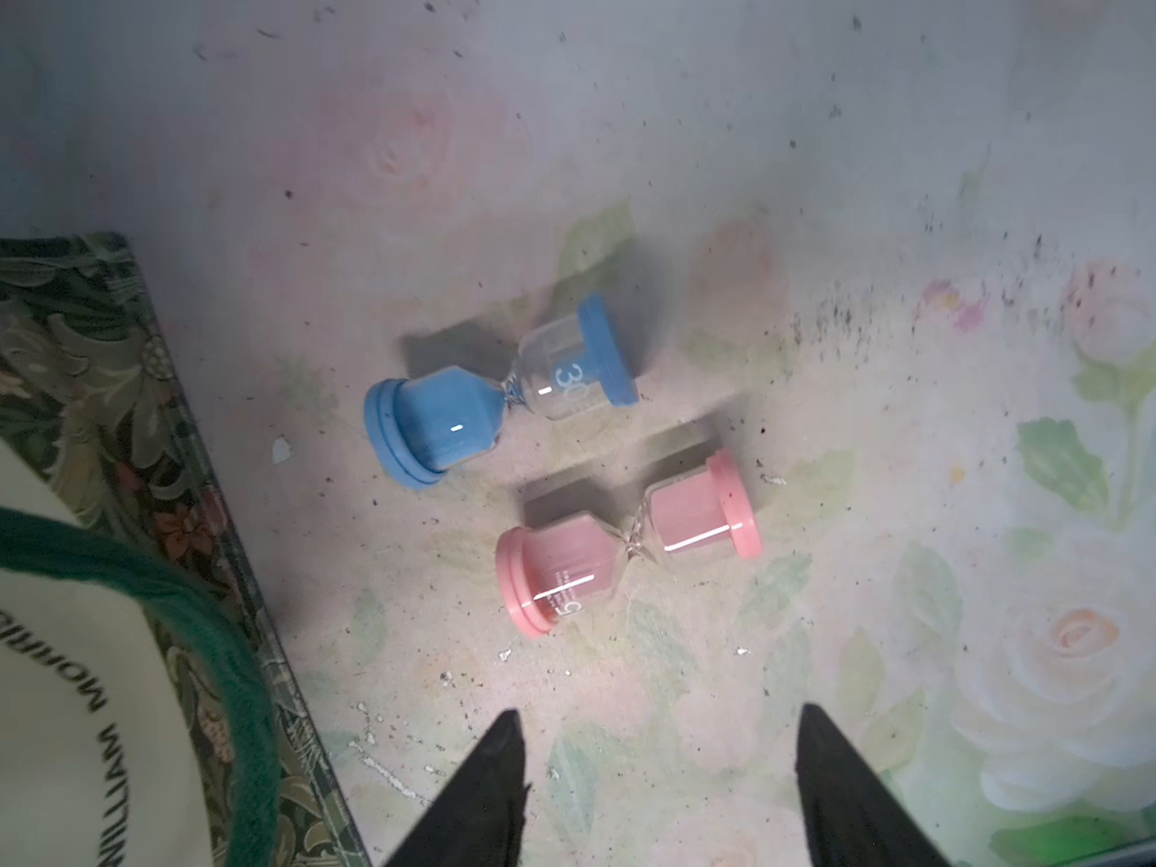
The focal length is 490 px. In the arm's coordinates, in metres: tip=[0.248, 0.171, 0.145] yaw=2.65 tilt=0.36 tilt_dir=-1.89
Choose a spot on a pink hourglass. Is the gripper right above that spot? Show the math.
Pink hourglass: at (563, 564)
Where the gripper would land: (665, 541)
Gap right in the image ~ -0.042 m
Gap up in the image ~ -0.007 m
Image right, in the arm's axes = (cos(yaw), sin(yaw)) = (cos(2.65), sin(2.65)) = (-0.882, 0.472)
Image up, in the arm's axes = (-sin(yaw), cos(yaw)) = (-0.472, -0.882)
Move = gap right * image right + gap up * image up = -0.042 * (-0.882, 0.472) + (-0.007) * (-0.472, -0.882) = (0.040, -0.014) m
Goal = tip + move = (0.248, 0.171) + (0.040, -0.014) = (0.288, 0.157) m
Length of the move = sqrt(0.040**2 + (-0.014)**2) = 0.042 m
Lined up (within 0.02 m)? 0.042 >= 0.02, so no
